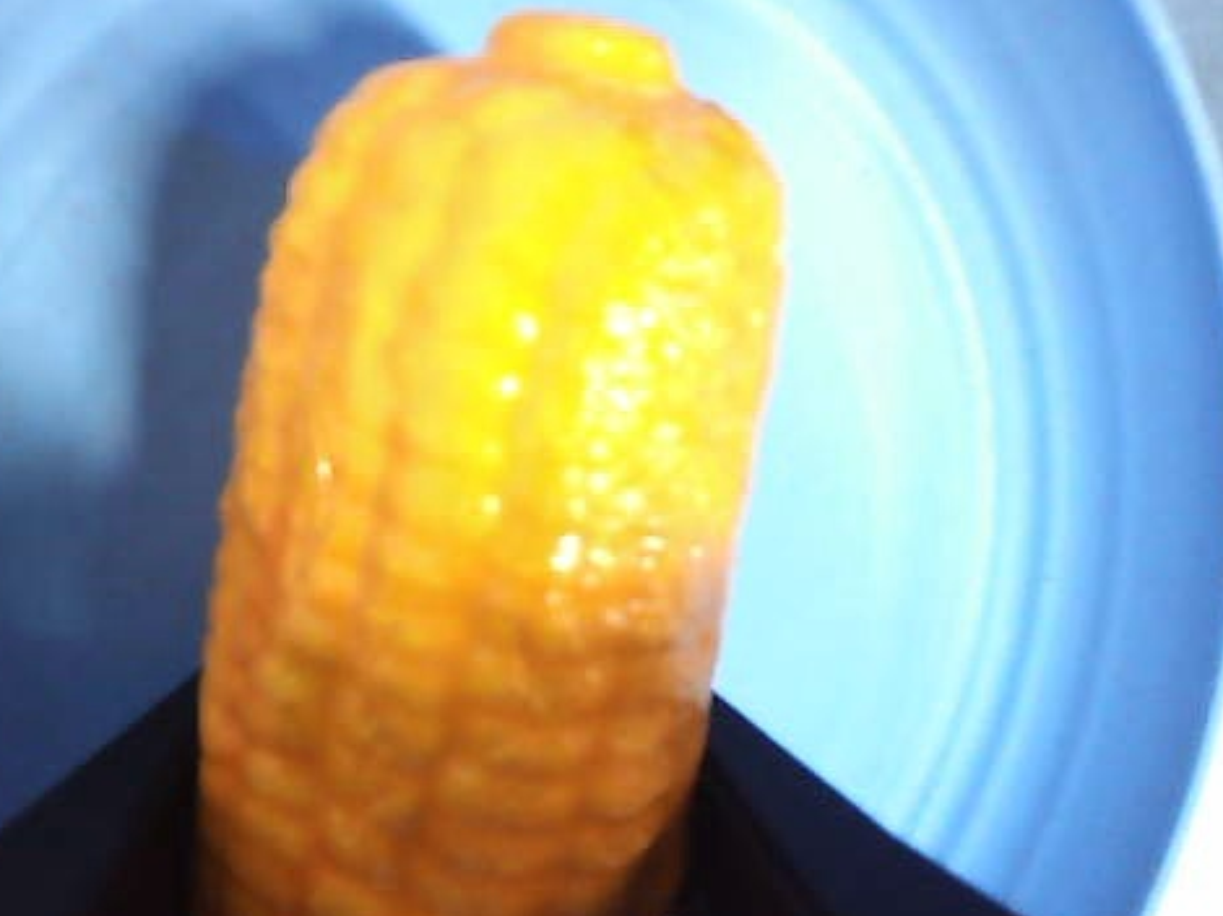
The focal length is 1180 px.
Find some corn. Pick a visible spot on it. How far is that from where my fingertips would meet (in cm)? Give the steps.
Where the fingertips would meet: pixel (448, 696), depth ≈ 12.3 cm
Corn: pixel (503, 399), depth ≈ 8.5 cm
Forward = object depth - fingertip depth = 8.5 - 12.3 = -3.8 cm
Right of the fingertips ≈ 0.4 cm
Down from the fingertips ≈ -3.1 cm
Total distance = sqrt(forward^2 + right^2 + down^2) = sqrt((-3.8)^2 + 0.4^2 + (-3.1)^2) = 4.9 cm
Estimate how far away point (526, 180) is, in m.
0.09
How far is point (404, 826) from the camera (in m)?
0.09
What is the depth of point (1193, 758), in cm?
17.3
